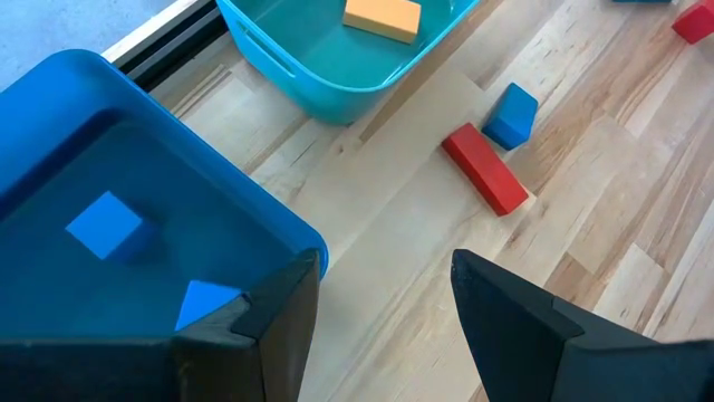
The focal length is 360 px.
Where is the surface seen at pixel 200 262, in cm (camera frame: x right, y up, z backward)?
(-10.6, -3.9, -24.0)

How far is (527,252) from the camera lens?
0.928 ft

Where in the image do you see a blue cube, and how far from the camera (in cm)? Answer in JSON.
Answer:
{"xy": [513, 115], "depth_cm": 28.7}

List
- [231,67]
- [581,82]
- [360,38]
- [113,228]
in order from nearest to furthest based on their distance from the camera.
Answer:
[113,228], [231,67], [360,38], [581,82]

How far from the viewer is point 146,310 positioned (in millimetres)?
228

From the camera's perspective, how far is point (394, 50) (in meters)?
0.299

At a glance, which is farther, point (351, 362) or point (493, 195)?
point (493, 195)

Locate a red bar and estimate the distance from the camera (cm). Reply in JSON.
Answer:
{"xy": [484, 169], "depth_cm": 27.7}

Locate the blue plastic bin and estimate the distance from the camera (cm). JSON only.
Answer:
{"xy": [167, 145], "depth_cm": 24.9}

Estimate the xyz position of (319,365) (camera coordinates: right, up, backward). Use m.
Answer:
(-0.026, -0.107, -0.239)

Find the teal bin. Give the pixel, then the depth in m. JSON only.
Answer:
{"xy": [324, 83], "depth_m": 0.198}

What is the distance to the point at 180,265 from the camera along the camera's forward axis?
23.7 cm

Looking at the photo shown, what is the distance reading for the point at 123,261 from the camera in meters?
0.225

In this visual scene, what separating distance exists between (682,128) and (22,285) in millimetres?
540

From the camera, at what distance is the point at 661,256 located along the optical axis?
0.304 metres

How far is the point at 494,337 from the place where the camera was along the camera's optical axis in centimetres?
8.2

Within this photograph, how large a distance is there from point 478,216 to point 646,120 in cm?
20.3

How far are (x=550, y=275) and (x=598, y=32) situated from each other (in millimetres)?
247

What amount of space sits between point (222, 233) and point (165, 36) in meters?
0.145

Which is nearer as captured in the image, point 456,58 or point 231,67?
point 231,67

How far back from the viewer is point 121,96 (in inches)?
8.97

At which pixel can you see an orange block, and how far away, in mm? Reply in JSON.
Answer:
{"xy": [383, 17], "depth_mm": 287}
